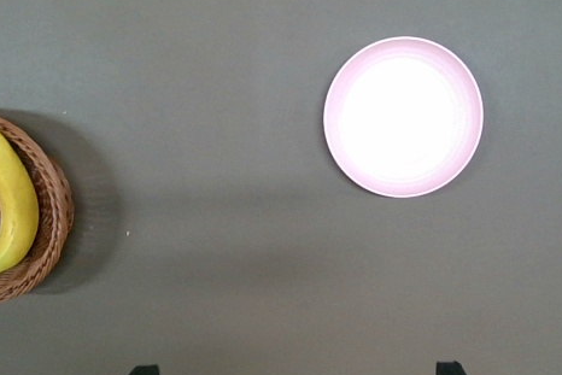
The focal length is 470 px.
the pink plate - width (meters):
0.20
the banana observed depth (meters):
0.56
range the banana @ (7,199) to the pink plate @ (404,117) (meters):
0.50
